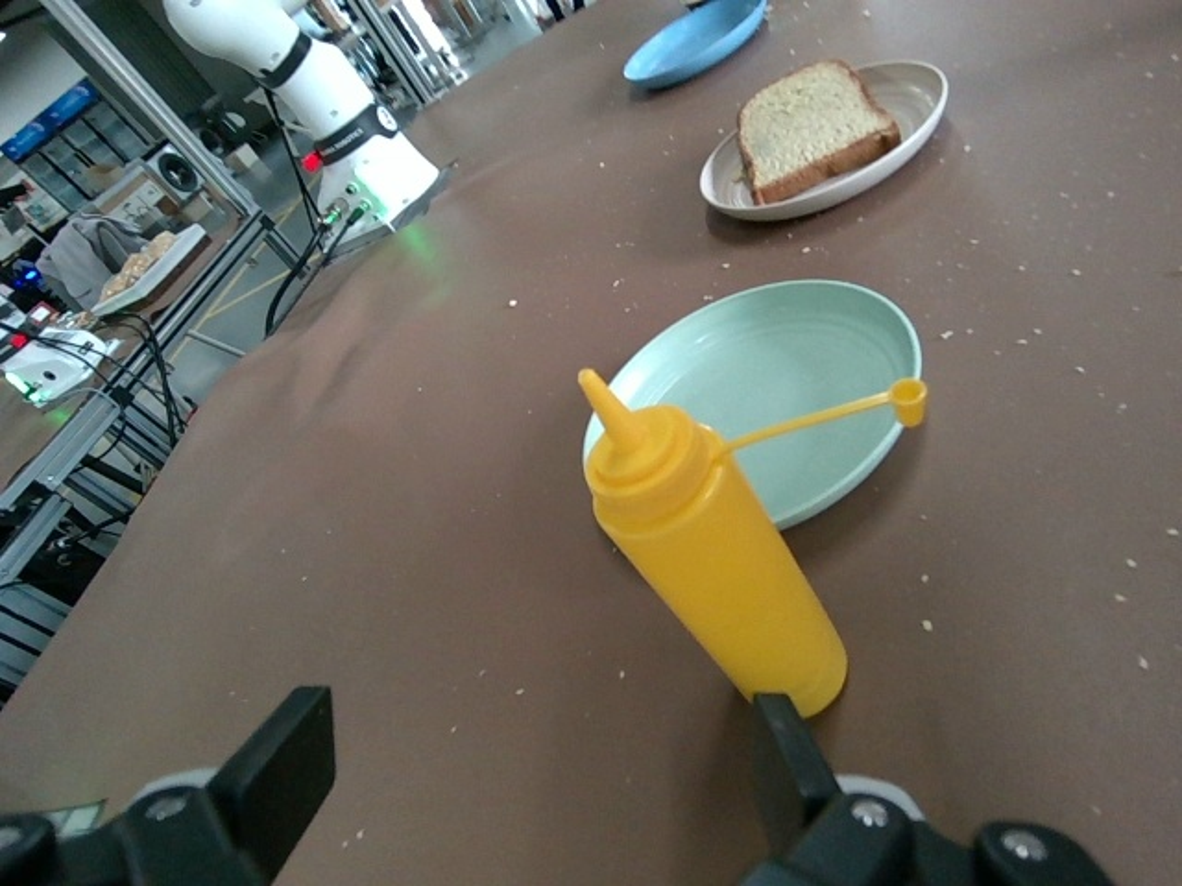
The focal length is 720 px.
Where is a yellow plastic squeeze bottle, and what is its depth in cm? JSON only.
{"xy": [678, 506], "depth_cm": 21.2}
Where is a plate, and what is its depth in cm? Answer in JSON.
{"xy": [778, 351], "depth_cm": 44.4}
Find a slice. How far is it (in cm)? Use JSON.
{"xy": [809, 128], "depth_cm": 57.4}
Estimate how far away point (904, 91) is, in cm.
56.8
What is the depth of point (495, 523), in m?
0.483
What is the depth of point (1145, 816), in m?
0.220
